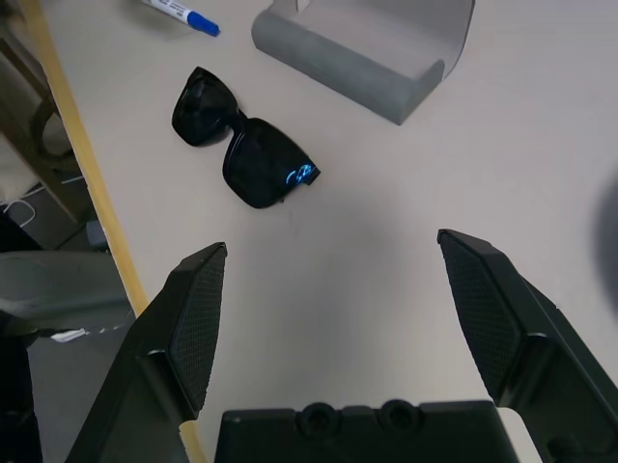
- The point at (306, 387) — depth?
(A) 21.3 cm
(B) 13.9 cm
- (A) 21.3 cm
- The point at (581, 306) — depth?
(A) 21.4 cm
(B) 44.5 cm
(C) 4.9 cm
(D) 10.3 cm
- (A) 21.4 cm
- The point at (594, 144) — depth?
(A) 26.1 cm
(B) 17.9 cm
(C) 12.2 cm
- (A) 26.1 cm
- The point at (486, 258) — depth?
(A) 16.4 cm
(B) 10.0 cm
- (B) 10.0 cm
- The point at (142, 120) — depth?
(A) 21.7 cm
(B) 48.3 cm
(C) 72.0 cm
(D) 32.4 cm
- (D) 32.4 cm
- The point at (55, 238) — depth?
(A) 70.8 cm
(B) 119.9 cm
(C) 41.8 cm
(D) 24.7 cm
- (B) 119.9 cm
